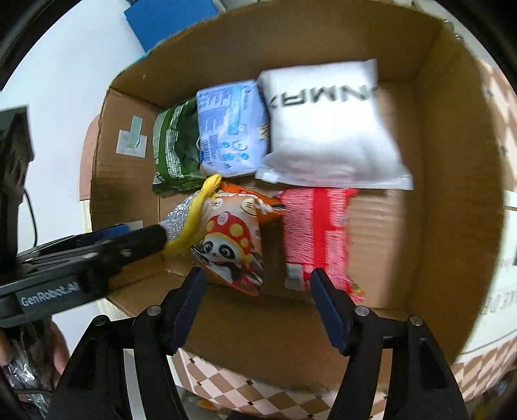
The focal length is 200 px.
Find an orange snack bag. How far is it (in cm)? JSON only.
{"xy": [230, 248], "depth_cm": 16.1}
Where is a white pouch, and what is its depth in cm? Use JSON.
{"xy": [329, 136], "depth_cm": 11.9}
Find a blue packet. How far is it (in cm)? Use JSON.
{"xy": [232, 114], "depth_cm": 16.3}
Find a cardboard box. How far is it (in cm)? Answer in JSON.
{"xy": [424, 248], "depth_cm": 13.4}
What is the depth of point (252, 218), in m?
0.166
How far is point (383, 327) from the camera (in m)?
0.065
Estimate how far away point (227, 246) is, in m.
0.162
